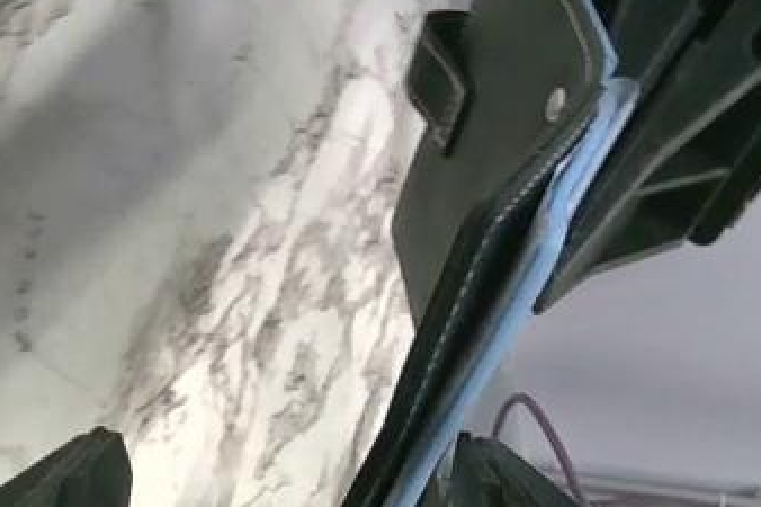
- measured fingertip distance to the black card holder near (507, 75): 0.109m
